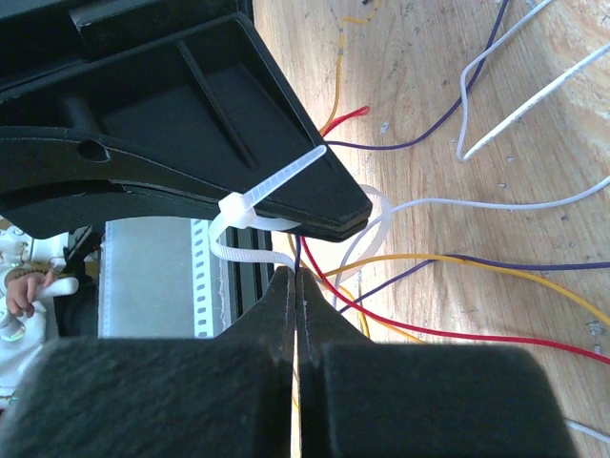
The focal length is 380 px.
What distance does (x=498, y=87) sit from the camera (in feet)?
0.532

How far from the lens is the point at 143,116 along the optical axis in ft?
0.386

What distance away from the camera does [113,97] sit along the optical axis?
115 mm

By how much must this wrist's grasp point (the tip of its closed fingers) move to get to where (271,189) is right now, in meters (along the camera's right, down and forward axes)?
(-0.005, -0.030, -0.039)

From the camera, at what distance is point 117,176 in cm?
11.3

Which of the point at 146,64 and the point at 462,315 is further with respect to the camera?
the point at 462,315

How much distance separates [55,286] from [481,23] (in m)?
1.002

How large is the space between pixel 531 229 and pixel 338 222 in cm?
8.8

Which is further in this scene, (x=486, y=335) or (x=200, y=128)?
(x=486, y=335)

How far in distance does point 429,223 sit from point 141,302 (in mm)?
436

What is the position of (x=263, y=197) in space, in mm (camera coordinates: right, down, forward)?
(-13, -10, 109)

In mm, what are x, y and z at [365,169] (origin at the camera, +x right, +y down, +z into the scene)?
(34, -36, 217)

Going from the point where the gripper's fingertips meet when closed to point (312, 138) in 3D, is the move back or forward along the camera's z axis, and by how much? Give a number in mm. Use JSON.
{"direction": "back", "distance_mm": 30}

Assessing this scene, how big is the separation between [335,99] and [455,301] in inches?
5.80

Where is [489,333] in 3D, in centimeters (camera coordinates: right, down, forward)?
(7.6, 4.3, 15.6)

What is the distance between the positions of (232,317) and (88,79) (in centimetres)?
23.1

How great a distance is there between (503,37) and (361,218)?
11.7 cm

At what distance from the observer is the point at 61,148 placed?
103 millimetres

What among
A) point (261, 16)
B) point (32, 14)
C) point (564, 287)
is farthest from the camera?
point (261, 16)

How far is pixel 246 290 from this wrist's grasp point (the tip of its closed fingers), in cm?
15.7

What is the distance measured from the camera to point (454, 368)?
0.104 ft

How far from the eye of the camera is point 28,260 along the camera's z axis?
35.03 inches

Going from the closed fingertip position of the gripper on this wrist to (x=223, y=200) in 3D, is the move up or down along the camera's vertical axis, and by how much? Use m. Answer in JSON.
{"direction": "up", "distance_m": 0.027}

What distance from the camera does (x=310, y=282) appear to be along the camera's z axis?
0.122m

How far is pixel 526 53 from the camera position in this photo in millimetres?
155

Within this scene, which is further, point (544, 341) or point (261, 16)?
point (261, 16)

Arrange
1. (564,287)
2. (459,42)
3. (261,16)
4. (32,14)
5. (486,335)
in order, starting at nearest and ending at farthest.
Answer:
1. (32,14)
2. (564,287)
3. (486,335)
4. (459,42)
5. (261,16)
